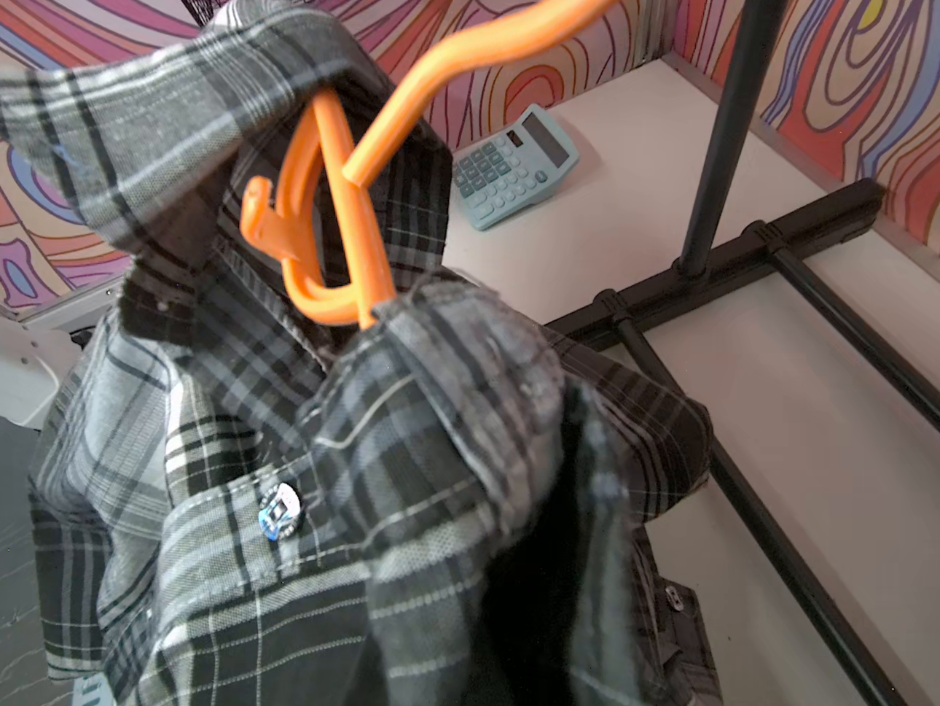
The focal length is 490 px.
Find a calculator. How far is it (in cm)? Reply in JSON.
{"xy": [511, 170], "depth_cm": 60.5}
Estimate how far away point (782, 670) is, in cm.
32.8
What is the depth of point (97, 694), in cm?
41.3
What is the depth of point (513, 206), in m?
0.586
